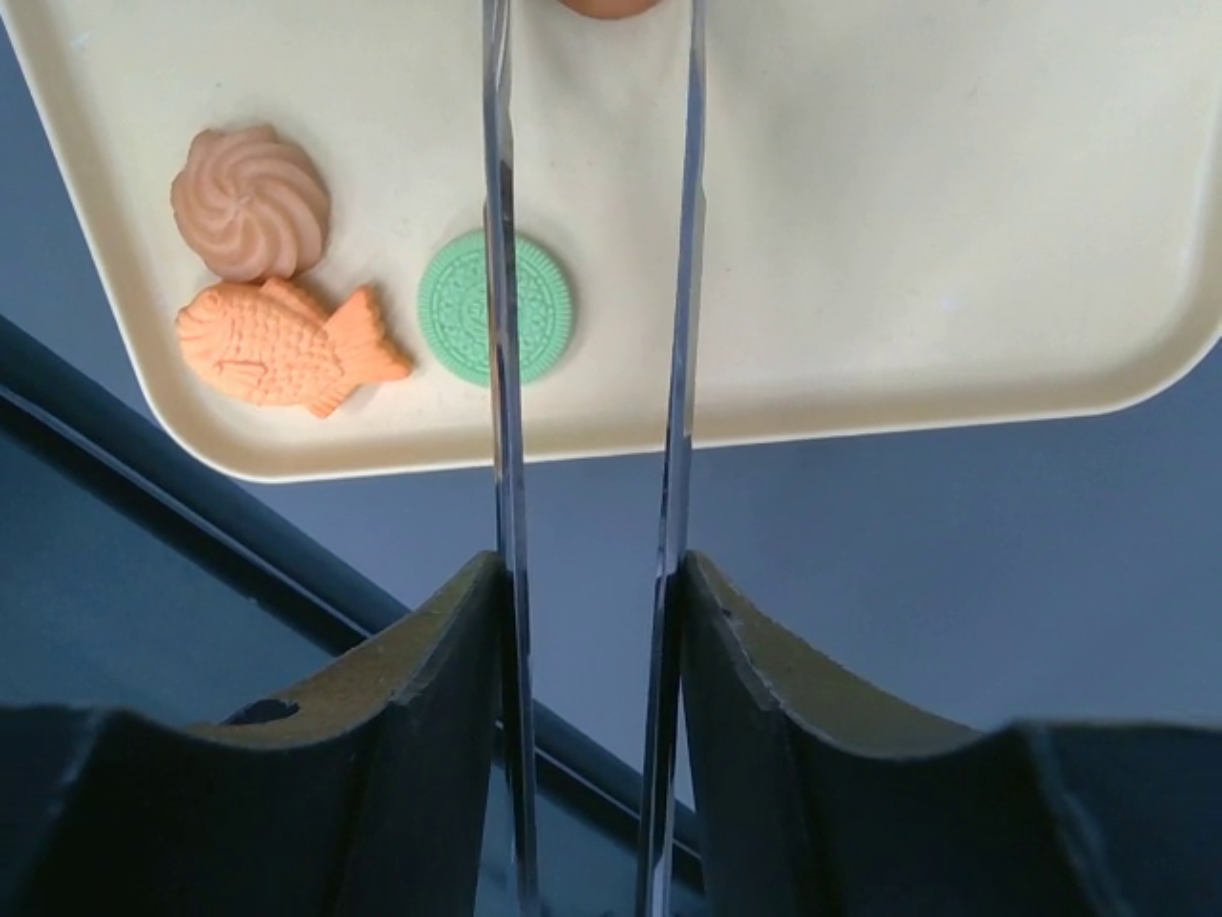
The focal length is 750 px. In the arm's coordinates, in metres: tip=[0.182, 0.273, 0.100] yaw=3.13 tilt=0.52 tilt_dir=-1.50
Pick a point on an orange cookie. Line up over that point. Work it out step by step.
Orange cookie: pixel (264, 344)
Where the gripper would land: (608, 439)
Error right in the image ≈ -0.096 m
Error up in the image ≈ 0.029 m
Image right, in the arm's axes = (cos(yaw), sin(yaw)) = (cos(3.13), sin(3.13)) = (-1.000, 0.012)
Image up, in the arm's axes = (-sin(yaw), cos(yaw)) = (-0.012, -1.000)
Move = error right × image right + error up × image up = -0.096 × (-1.000, 0.012) + 0.029 × (-0.012, -1.000) = (0.096, -0.030) m
Target = tip + move = (0.182, 0.273) + (0.096, -0.030) = (0.278, 0.243) m
Distance to move = √(0.096² + (-0.030)²) = 0.101 m
Lined up before moving (within 0.02 m)? 0.101 ≥ 0.02, so no
